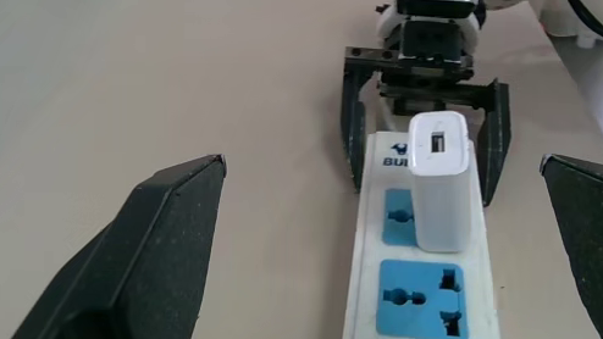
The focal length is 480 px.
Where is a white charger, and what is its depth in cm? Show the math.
Location: (438, 143)
Edge pixels: (436, 112), (448, 251)
Apparent span = sqrt((448 - 436)**2 + (251 - 112)**2) = 140 px
True span ~ 5.7 cm
Depth = focal length * true span / apparent span = 480 * 5.7 / 140 = 19.5 cm
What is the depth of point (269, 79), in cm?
37.4
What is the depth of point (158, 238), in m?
0.07
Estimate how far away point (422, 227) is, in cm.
19.3
